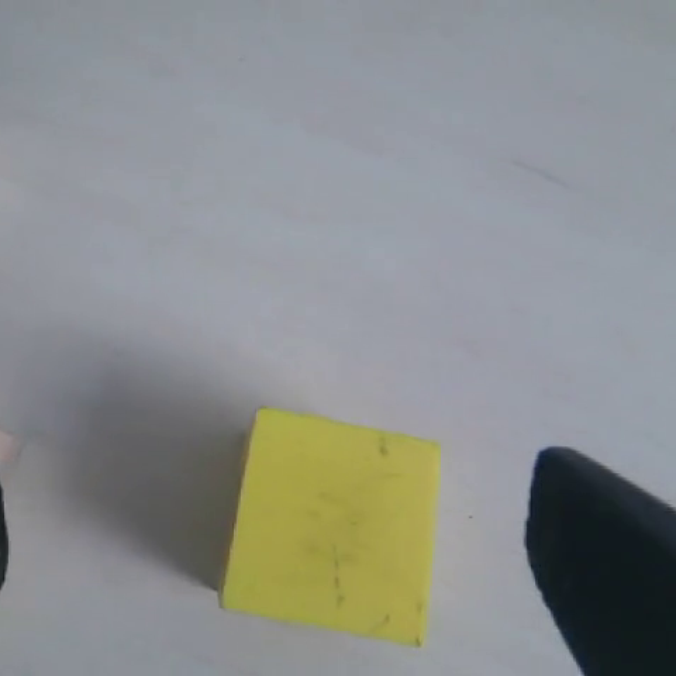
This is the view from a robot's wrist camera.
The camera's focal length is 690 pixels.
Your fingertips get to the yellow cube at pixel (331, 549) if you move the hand 2.1 cm to the right, 6.5 cm down and 6.8 cm forward.
